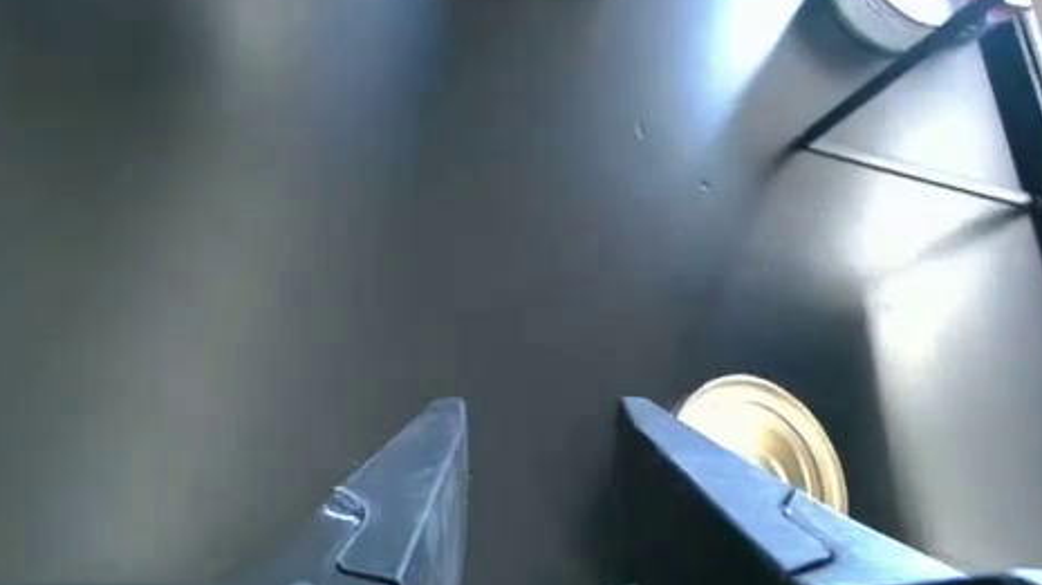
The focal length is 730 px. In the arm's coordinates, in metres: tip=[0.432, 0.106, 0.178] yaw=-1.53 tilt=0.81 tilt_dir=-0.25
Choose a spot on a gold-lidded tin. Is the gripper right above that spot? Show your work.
Gold-lidded tin: pixel (756, 420)
Going straight down, the gripper lands at: (369, 557)
Error right in the image ≈ 0.151 m
Error up in the image ≈ 0.056 m
Image right, in the arm's axes = (cos(yaw), sin(yaw)) = (cos(-1.53), sin(-1.53)) = (0.041, -0.999)
Image up, in the arm's axes = (-sin(yaw), cos(yaw)) = (0.999, 0.041)
Move = error right * image right + error up * image up = 0.151 * (0.041, -0.999) + 0.056 * (0.999, 0.041) = (0.062, -0.149) m
New position = tip + move = (0.432, 0.106) + (0.062, -0.149) = (0.494, -0.043) m
Distance to move = sqrt(0.062^2 + (-0.149)^2) = 0.161 m
Lined up (within 0.02 m)? 0.161 >= 0.02, so no
